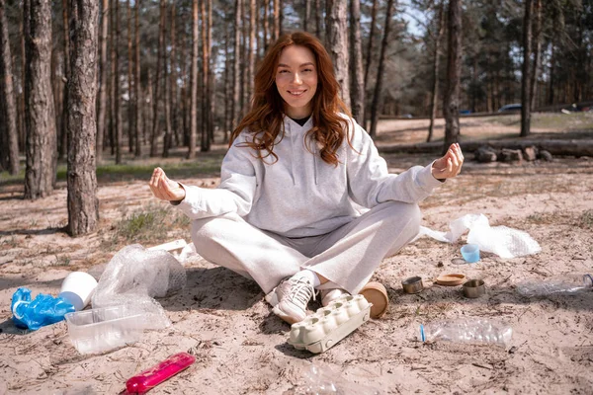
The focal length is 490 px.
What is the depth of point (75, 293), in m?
3.01
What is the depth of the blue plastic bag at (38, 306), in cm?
280.5
